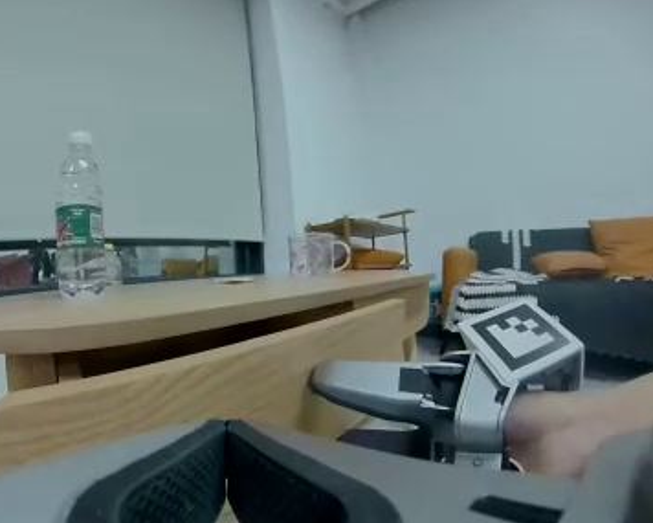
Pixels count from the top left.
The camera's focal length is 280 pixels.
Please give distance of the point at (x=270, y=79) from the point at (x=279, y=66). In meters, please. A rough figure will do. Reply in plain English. The point at (x=279, y=66) lies at a distance from the point at (x=270, y=79) of about 0.09 m.
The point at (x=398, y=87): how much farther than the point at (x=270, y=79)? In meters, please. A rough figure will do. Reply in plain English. Measured from the camera, the point at (x=398, y=87) sits behind the point at (x=270, y=79) by 0.64 m.
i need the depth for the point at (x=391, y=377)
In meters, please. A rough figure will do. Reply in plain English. The point at (x=391, y=377) is at a depth of 0.19 m.
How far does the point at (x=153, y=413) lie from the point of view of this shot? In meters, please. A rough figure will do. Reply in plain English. The distance from the camera to the point at (x=153, y=413) is 0.11 m.
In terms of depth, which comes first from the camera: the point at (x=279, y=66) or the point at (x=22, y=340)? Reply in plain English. From the camera's viewpoint, the closer of the point at (x=279, y=66) and the point at (x=22, y=340) is the point at (x=22, y=340).
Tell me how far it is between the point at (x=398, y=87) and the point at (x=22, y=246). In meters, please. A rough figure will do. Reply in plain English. The distance separating the point at (x=398, y=87) and the point at (x=22, y=246) is roughly 2.64 m.
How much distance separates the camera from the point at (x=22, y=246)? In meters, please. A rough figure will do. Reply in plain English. From the viewpoint of this photo, the point at (x=22, y=246) is 0.60 m away.
